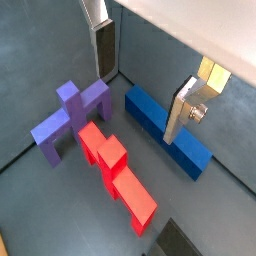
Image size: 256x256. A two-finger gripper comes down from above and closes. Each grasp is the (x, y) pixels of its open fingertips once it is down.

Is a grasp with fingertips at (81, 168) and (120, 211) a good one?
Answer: No

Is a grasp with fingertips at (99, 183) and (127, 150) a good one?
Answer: Yes

